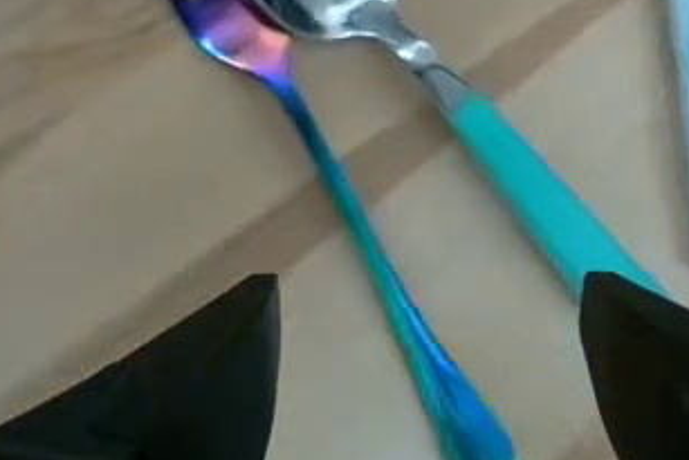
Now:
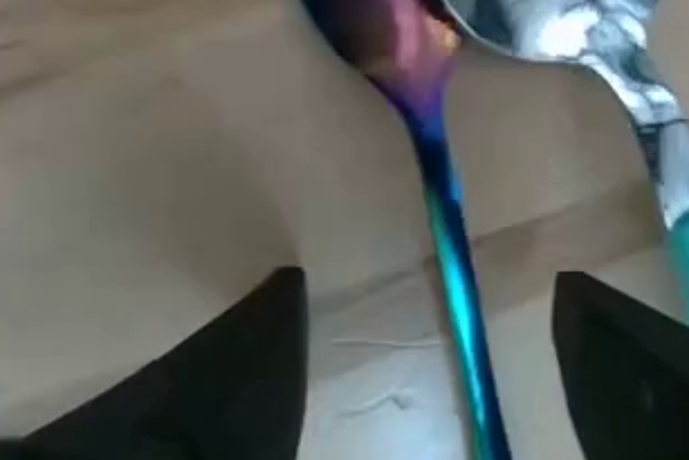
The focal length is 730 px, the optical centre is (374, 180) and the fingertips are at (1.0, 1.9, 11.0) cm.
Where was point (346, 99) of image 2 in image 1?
[238, 93]
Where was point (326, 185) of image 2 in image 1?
[242, 146]
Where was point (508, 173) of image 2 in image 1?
[348, 113]
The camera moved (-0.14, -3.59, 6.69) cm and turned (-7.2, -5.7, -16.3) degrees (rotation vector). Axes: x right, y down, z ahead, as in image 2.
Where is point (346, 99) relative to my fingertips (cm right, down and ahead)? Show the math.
Match in image 1: (238, 93)
Lens distortion: small
Corrected for the turn = (238, 93) rotated by (7.2, 5.7, 16.3) degrees = (352, -24)
Disparity in y = -24 - 99 = -123 px
Pixels from centre = -24 - 180 = -204 px
Depth = (focal length * move down - pixels from centre * move ahead) / disparity = (730 * (-3.59) - (-204) * 6.69) / (-123) = (-2620.7 - (-1364.76)) / (-123) = -1255.94 / (-123) = 10.2 cm
Right of the camera = (x - centre x) * depth / focal length = (346 - 374) * 10.2 / 730 = -0.4 cm
Down from the camera = (y - centre y) * depth / focal length = (99 - 180) * 10.2 / 730 = -1.1 cm
From the fingertips = (right, down, depth) - fingertips = (-0.4, -1.1, 10.2) - (1.0, 1.9, 11.0) = (-1.4, -3.0, -0.8) cm
Between the fingers? no
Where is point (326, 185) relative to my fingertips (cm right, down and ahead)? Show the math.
Match in image 1: (242, 146)
Lens distortion: small
Corrected for the turn = (242, 146) rotated by (7.2, 5.7, 16.3) degrees = (341, 29)
Disparity in y = 29 - 185 = -156 px
Pixels from centre = 29 - 180 = -151 px
Depth = (focal length * move down - pixels from centre * move ahead) / disparity = (730 * (-3.59) - (-151) * 6.69) / (-156) = (-2620.7 - (-1010.19)) / (-156) = -1610.51 / (-156) = 10.3 cm
Right of the camera = (x - centre x) * depth / focal length = (326 - 374) * 10.3 / 730 = -0.7 cm
Down from the camera = (y - centre y) * depth / focal length = (185 - 180) * 10.3 / 730 = 0.1 cm
From the fingertips = (right, down, depth) - fingertips = (-0.7, 0.1, 10.3) - (1.0, 1.9, 11.0) = (-1.7, -1.8, -0.7) cm
Between the fingers? no
